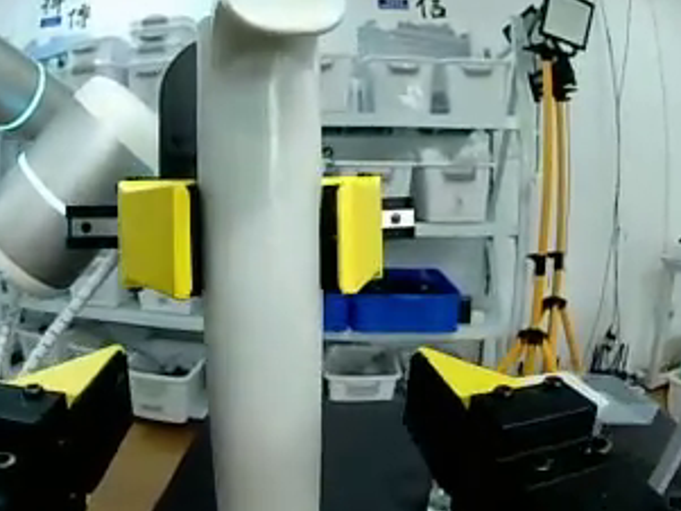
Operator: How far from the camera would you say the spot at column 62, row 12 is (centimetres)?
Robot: 216.8 centimetres or so.
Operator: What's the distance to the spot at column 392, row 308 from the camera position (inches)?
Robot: I'd estimate 70.7 inches.
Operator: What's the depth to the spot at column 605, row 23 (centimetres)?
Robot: Close to 224.7 centimetres.
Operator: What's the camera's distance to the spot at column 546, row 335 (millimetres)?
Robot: Somewhere near 1714 millimetres.
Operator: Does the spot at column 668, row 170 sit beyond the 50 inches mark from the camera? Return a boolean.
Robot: true
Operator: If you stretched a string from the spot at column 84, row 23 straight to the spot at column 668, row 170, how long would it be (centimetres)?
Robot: About 355.9 centimetres, straight-line.
